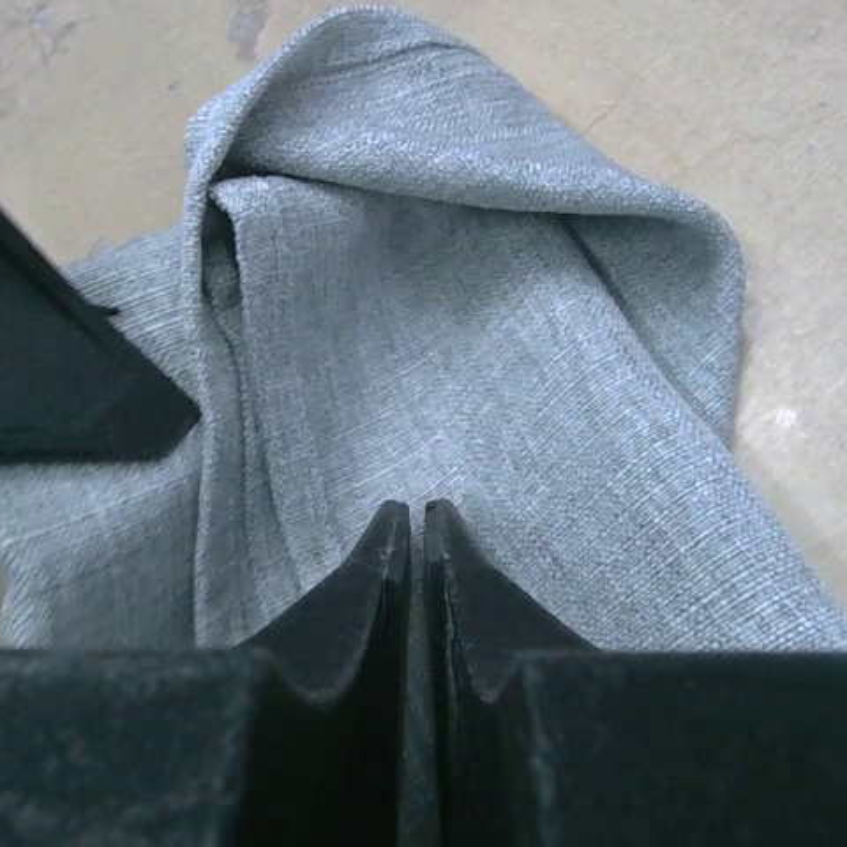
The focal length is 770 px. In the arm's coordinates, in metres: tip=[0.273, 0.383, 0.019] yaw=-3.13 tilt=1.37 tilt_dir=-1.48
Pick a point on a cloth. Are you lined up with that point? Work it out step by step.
Cloth: pixel (433, 304)
Where the gripper would land if lowered straight down: (435, 531)
Error right in the picture ≈ 0.006 m
Error up in the picture ≈ 0.043 m
Picture right, in the arm's axes = (cos(yaw), sin(yaw)) = (cos(-3.13), sin(-3.13)) = (-1.000, -0.012)
Picture up, in the arm's axes = (-sin(yaw), cos(yaw)) = (0.012, -1.000)
Move = error right × picture right + error up × picture up = 0.006 × (-1.000, -0.012) + 0.043 × (0.012, -1.000) = (-0.005, -0.043) m
New position = tip + move = (0.273, 0.383) + (-0.005, -0.043) = (0.268, 0.340) m
Length of the move = √((-0.005)² + (-0.043)²) = 0.043 m
Lined up (within 0.02 m)? 0.043 ≥ 0.02, so no
